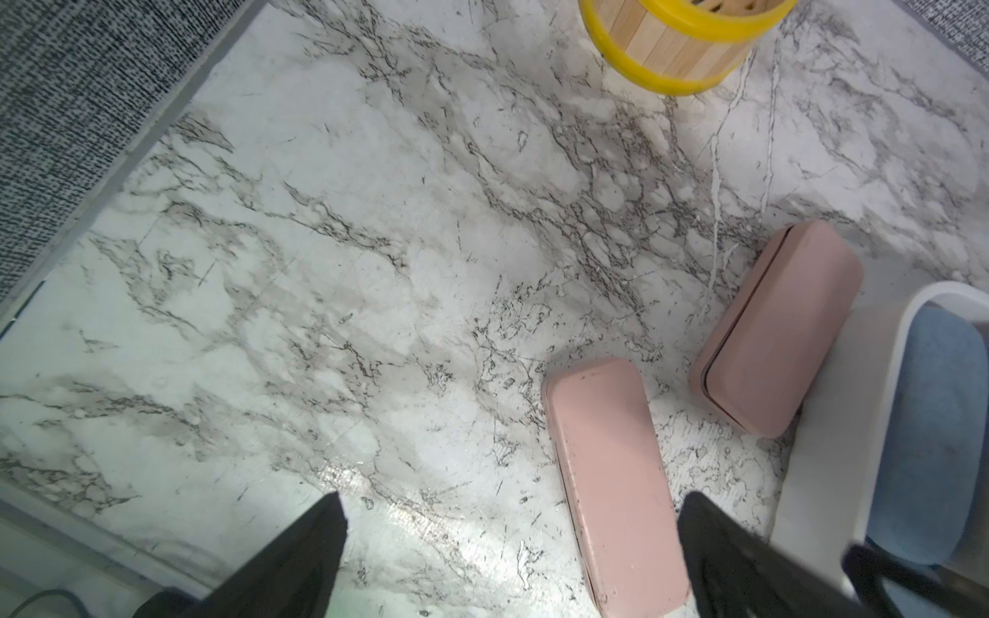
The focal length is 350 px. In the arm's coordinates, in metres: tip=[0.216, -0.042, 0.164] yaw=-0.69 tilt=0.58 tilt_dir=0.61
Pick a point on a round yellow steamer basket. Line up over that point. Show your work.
Round yellow steamer basket: pixel (675, 46)
Where the gripper would land: (466, 410)
Offset right in the picture ≈ 0.145 m
Offset up in the picture ≈ 0.244 m
Picture right, in the arm's axes = (cos(yaw), sin(yaw)) = (cos(-0.69), sin(-0.69)) = (0.771, -0.637)
Picture up, in the arm's axes = (-sin(yaw), cos(yaw)) = (0.637, 0.771)
Move = offset right · picture right + offset up · picture up = 0.145 · (0.771, -0.637) + 0.244 · (0.637, 0.771) = (0.267, 0.096) m
Goal = tip + move = (0.216, -0.042) + (0.267, 0.096) = (0.483, 0.054) m
Distance to move = √(0.267² + 0.096²) = 0.284 m
Already lined up (within 0.02 m)? 0.284 ≥ 0.02, so no
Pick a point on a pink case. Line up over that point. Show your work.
Pink case: pixel (760, 359)
Where the gripper would land: (466, 410)
Offset right in the picture ≈ 0.208 m
Offset up in the picture ≈ 0.033 m
Picture right, in the arm's axes = (cos(yaw), sin(yaw)) = (cos(-0.69), sin(-0.69)) = (0.771, -0.637)
Picture up, in the arm's axes = (-sin(yaw), cos(yaw)) = (0.637, 0.771)
Move = offset right · picture right + offset up · picture up = 0.208 · (0.771, -0.637) + 0.033 · (0.637, 0.771) = (0.181, -0.107) m
Goal = tip + move = (0.216, -0.042) + (0.181, -0.107) = (0.397, -0.149) m
Distance to move = √(0.181² + (-0.107)²) = 0.210 m
Already lined up (within 0.02 m)? 0.210 ≥ 0.02, so no
